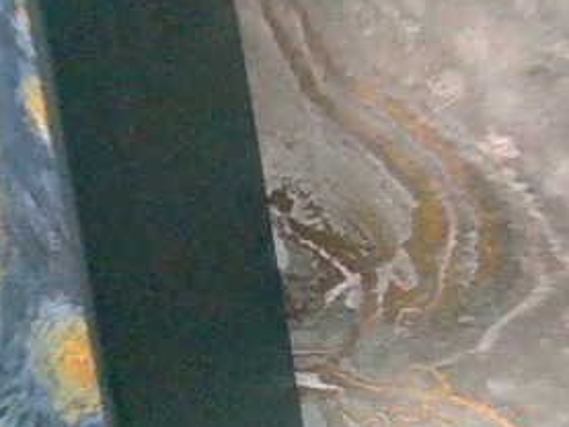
(1) Find the distance between the point at column 477, row 122 and the camera. Tell me briefly.
Solution: Approximately 6.3 in.
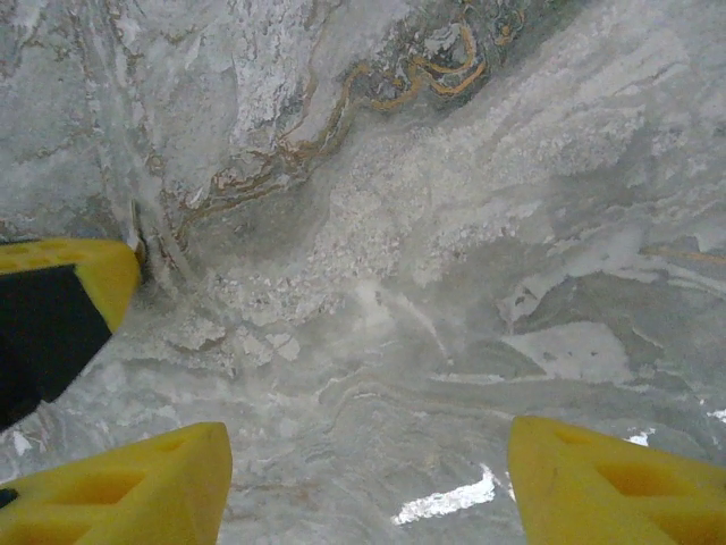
(2) Find the distance between the point at column 581, row 260 and the camera. Tell me briefly.
Solution: Approximately 5.2 in.
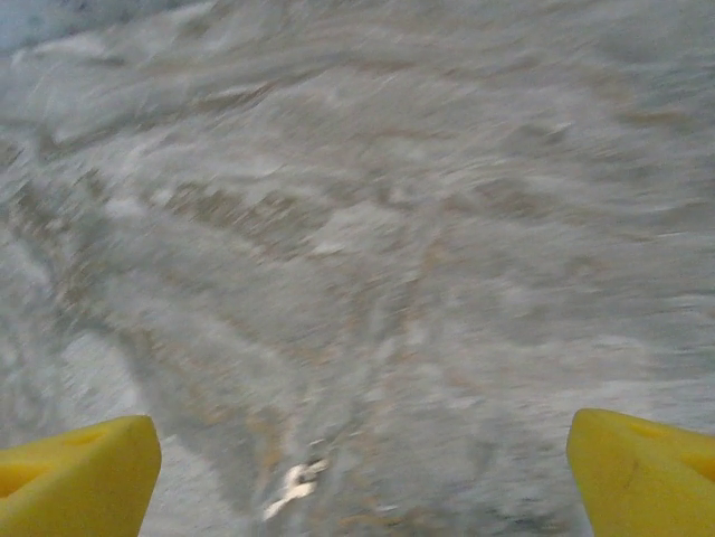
(3) Find the distance between the point at column 364, row 243 and the camera. Tell me briefly.
Solution: Approximately 9.7 in.
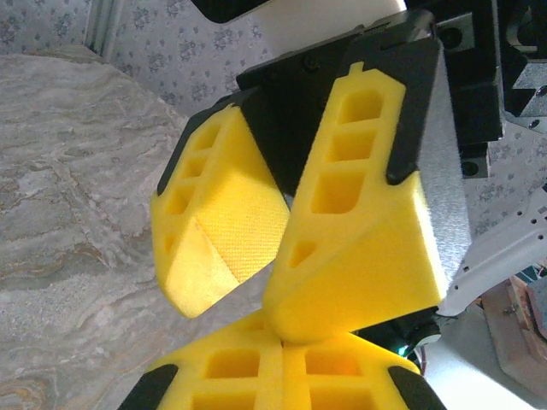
(4) Find the distance between the point at column 331, row 143 and the camera. Tell me briefly.
Solution: Approximately 3.0 in.
